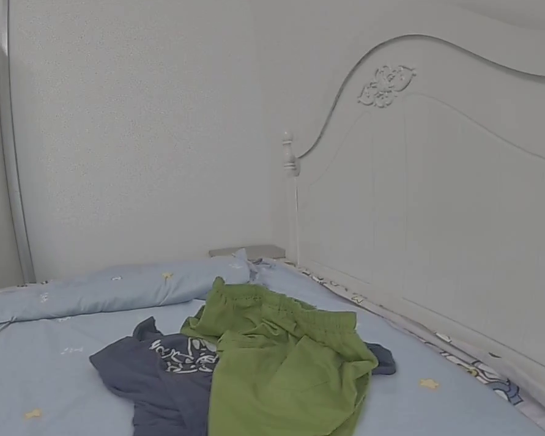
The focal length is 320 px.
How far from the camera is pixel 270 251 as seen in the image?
5.792ft

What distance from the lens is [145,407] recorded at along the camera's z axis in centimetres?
34.3

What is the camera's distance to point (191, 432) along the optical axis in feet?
1.016

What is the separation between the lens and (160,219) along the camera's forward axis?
1.835 metres

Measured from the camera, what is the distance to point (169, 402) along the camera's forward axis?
1.138ft

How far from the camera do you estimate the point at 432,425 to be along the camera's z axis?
34.7 centimetres

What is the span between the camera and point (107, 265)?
1717 mm

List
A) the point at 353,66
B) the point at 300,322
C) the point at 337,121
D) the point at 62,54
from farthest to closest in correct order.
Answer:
the point at 62,54 → the point at 337,121 → the point at 353,66 → the point at 300,322

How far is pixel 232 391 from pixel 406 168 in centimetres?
62.2

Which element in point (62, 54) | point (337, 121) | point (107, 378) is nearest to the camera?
point (107, 378)

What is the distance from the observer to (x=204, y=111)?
6.235 feet

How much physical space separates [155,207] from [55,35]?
1.281 metres

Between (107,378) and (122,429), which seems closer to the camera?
(122,429)

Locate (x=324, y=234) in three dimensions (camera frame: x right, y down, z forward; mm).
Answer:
(186, 55, 1164)

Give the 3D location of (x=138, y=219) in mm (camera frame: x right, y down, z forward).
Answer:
(-787, -12, 1794)

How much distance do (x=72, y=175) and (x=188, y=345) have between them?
161.5cm

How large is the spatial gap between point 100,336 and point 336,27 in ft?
3.667

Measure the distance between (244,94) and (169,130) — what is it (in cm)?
51.2

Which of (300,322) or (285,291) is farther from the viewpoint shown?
(285,291)

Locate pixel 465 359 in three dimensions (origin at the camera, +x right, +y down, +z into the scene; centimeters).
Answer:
(36.2, 22.7, 51.6)

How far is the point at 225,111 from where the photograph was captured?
1938 millimetres

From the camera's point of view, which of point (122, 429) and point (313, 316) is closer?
point (122, 429)

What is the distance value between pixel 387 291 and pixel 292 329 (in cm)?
37.7
